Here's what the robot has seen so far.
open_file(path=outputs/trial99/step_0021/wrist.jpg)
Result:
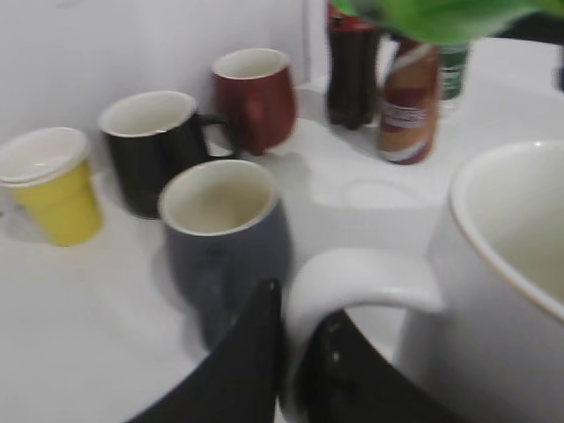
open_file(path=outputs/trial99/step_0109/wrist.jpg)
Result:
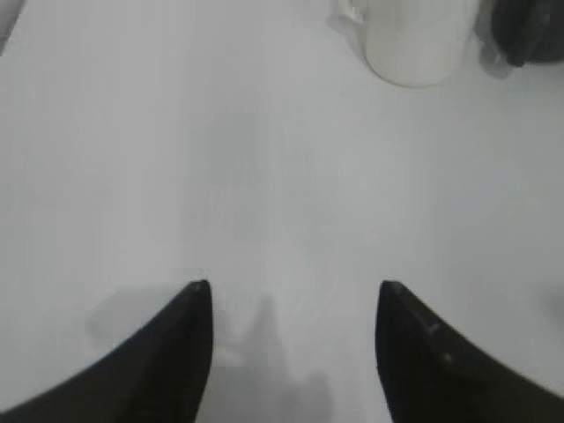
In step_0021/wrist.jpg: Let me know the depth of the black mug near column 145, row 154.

36.2 cm.

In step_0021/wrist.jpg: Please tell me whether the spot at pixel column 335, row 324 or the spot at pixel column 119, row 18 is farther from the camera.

The spot at pixel column 119, row 18.

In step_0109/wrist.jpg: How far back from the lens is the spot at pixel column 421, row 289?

28.7 cm.

